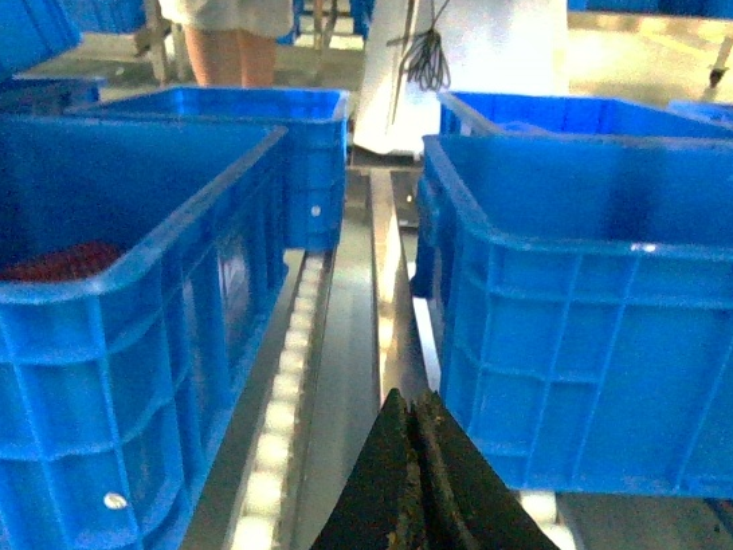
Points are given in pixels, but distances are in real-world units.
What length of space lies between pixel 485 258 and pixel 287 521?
0.673ft

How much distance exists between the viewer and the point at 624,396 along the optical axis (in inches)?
11.77

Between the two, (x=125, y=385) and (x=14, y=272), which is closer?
(x=125, y=385)

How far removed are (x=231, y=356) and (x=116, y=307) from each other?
0.19 meters

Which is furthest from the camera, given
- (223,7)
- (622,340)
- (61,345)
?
(223,7)

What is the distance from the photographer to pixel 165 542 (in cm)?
28.3

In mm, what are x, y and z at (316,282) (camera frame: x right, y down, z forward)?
(-58, 8, 637)

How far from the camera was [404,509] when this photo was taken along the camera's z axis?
2.75 inches

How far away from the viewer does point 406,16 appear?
1241 mm

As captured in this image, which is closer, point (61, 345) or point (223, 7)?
point (61, 345)

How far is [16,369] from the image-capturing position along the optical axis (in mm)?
215

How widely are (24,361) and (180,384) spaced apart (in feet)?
0.30

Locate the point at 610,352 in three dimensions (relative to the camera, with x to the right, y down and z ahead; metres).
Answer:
(0.129, 0.041, 0.284)

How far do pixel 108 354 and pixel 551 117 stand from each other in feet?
3.16

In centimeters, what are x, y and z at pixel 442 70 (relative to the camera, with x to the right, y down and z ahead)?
(17.1, -46.1, 122.6)

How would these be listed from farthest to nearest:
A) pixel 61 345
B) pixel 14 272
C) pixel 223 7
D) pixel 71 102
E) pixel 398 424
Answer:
pixel 223 7 > pixel 71 102 > pixel 14 272 > pixel 61 345 > pixel 398 424

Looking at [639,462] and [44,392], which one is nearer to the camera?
[44,392]

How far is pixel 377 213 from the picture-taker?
0.79 meters

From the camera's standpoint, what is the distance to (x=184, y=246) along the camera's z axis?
0.29 metres

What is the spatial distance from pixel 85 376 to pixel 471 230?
191mm

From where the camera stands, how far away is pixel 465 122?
0.70 meters

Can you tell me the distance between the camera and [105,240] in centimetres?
64.9

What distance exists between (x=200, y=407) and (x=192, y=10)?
120.5 cm
